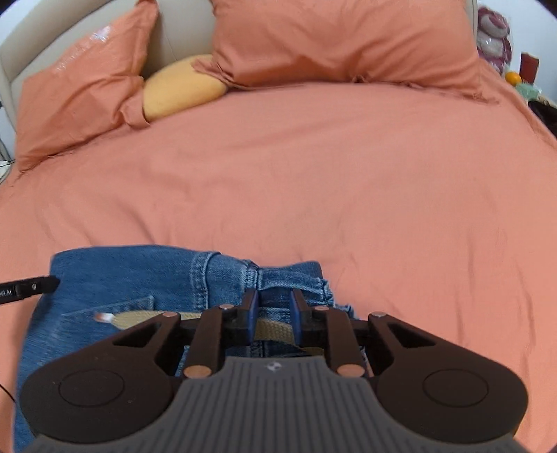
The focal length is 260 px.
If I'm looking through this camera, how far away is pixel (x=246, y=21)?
about 37.3 cm
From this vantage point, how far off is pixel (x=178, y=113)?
about 44.5 cm
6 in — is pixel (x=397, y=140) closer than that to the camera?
no
